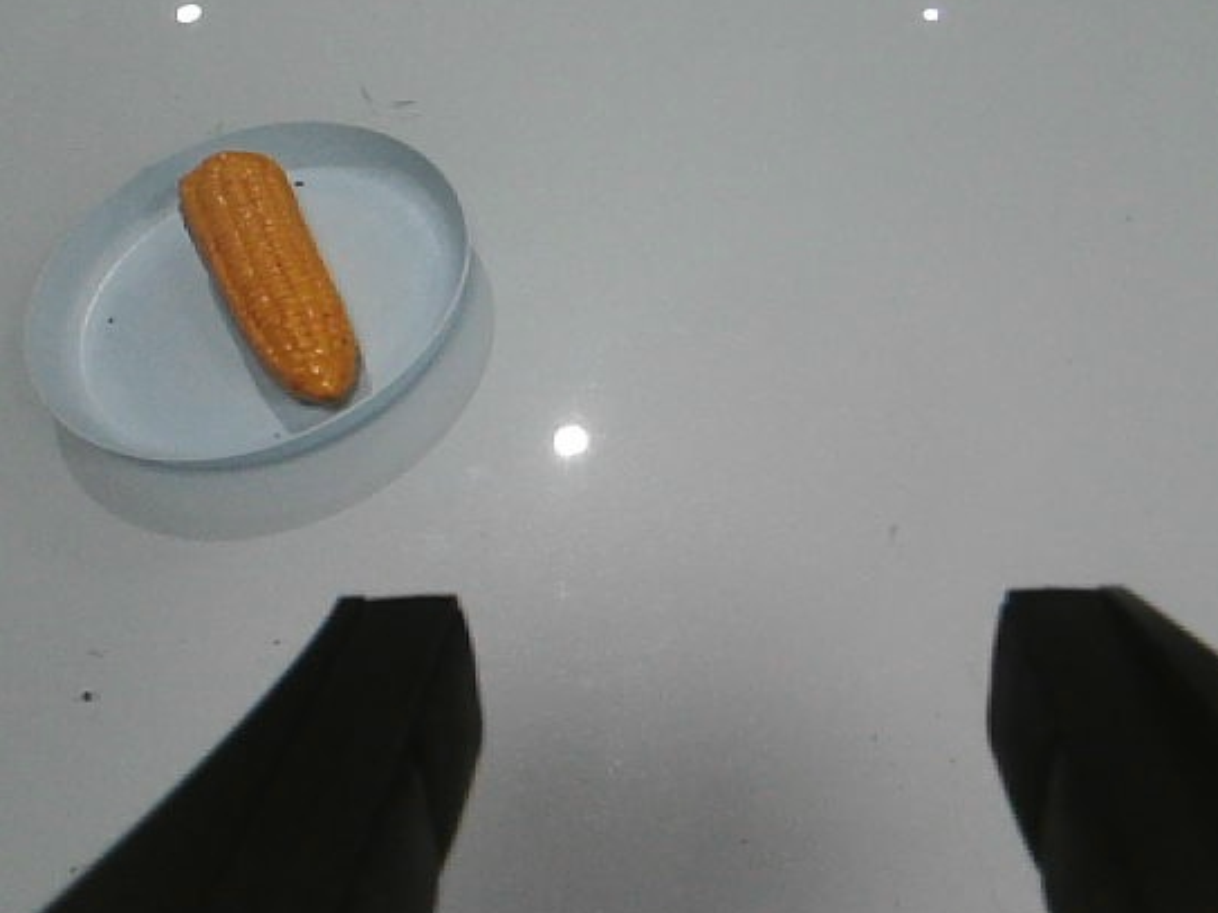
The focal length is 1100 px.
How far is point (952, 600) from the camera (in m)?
0.385
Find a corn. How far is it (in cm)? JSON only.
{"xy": [268, 270], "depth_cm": 43.9}
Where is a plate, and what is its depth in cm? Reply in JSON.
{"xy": [411, 227], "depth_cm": 50.3}
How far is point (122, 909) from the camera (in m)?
0.071
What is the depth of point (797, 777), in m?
0.354
